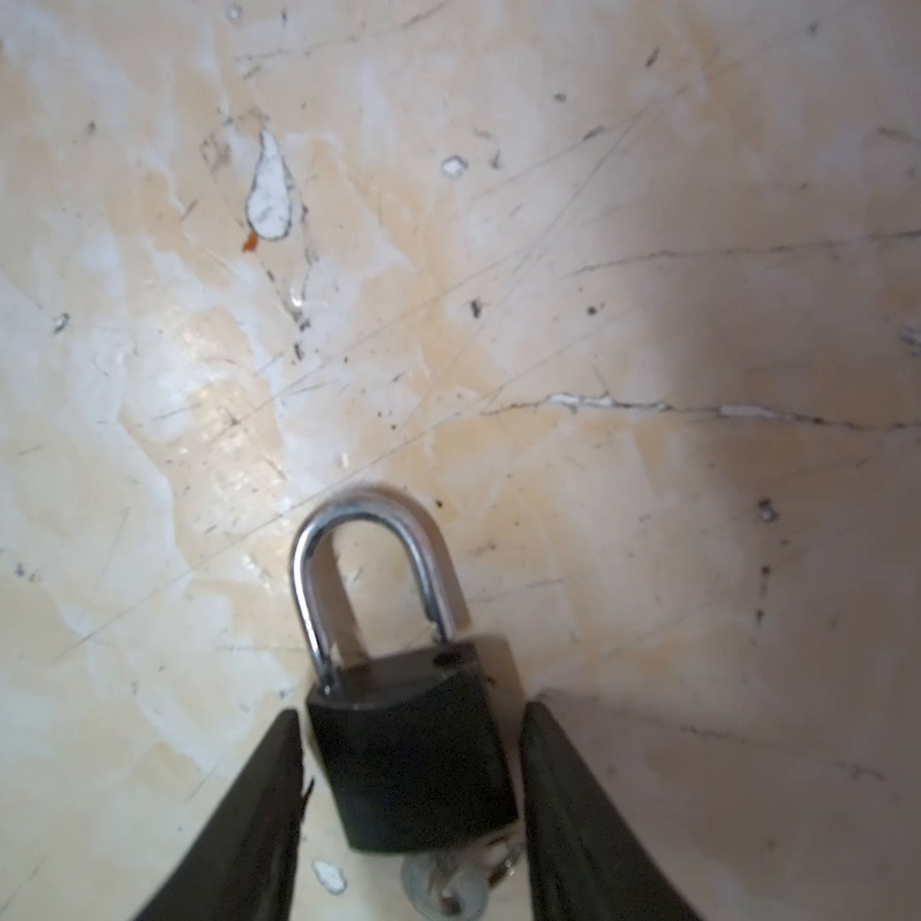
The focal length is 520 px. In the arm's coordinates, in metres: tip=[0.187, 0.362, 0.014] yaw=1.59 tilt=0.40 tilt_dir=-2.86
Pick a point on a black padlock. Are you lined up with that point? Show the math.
Black padlock: at (407, 766)
Going straight down, the gripper lands at: (398, 745)
Offset right in the image ≈ 0.002 m
Offset up in the image ≈ -0.001 m
Image right, in the arm's axes = (cos(yaw), sin(yaw)) = (cos(1.59), sin(1.59)) = (-0.019, 1.000)
Image up, in the arm's axes = (-sin(yaw), cos(yaw)) = (-1.000, -0.019)
Move = offset right × image right + offset up × image up = 0.002 × (-0.019, 1.000) + (-0.001) × (-1.000, -0.019) = (0.001, 0.002) m
New position = tip + move = (0.187, 0.362) + (0.001, 0.002) = (0.188, 0.364) m
Distance to move = √(0.001² + 0.002²) = 0.002 m
Lined up (within 0.02 m)? 0.002 < 0.02, so yes
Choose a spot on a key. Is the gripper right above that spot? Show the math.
Key: at (454, 877)
Going straight down, the gripper lands at: (398, 745)
Offset right in the image ≈ 0.010 m
Offset up in the image ≈ -0.027 m
Image right, in the arm's axes = (cos(yaw), sin(yaw)) = (cos(1.59), sin(1.59)) = (-0.019, 1.000)
Image up, in the arm's axes = (-sin(yaw), cos(yaw)) = (-1.000, -0.019)
Move = offset right × image right + offset up × image up = 0.010 × (-0.019, 1.000) + (-0.027) × (-1.000, -0.019) = (0.027, 0.011) m
New position = tip + move = (0.187, 0.362) + (0.027, 0.011) = (0.214, 0.373) m
Distance to move = √(0.027² + 0.011²) = 0.029 m
Lined up (within 0.02 m)? 0.029 ≥ 0.02, so no
